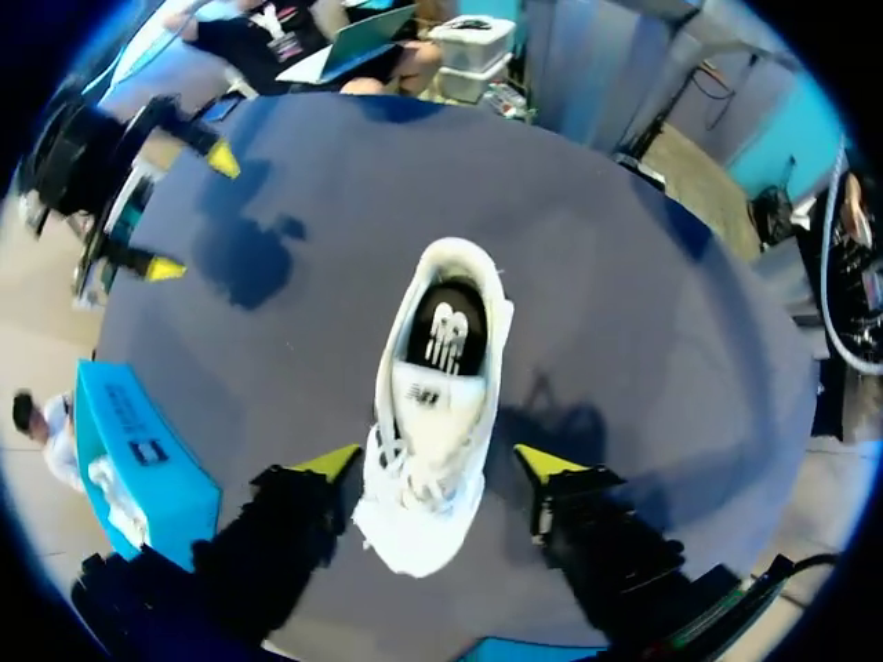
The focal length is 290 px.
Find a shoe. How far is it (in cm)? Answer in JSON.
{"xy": [435, 414], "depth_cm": 17.0}
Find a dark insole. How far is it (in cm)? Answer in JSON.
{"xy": [447, 327], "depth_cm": 23.7}
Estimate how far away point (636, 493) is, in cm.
23.6
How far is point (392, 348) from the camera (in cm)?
19.2
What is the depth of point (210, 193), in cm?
35.5
